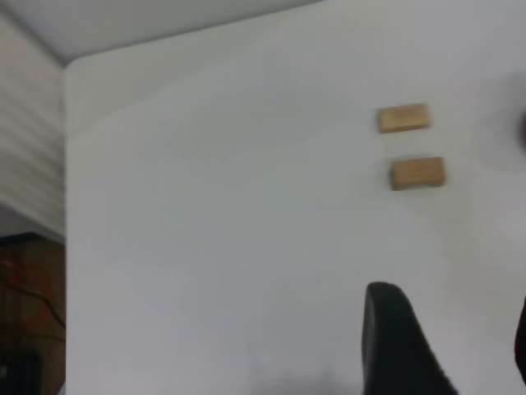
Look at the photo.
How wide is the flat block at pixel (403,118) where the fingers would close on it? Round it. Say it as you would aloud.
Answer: Three centimetres
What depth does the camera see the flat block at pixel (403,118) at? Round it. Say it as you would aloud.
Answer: Sixty-five centimetres
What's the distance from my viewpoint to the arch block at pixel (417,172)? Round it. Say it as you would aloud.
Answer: Sixty-one centimetres
